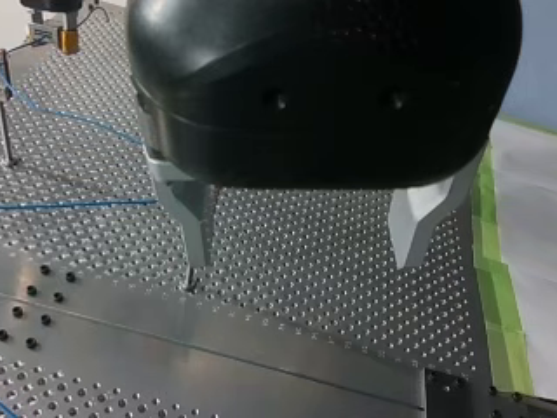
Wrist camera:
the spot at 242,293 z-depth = 63.3 centimeters.
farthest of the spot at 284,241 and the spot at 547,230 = The spot at 547,230.
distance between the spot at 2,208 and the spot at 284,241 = 35.6 centimeters.
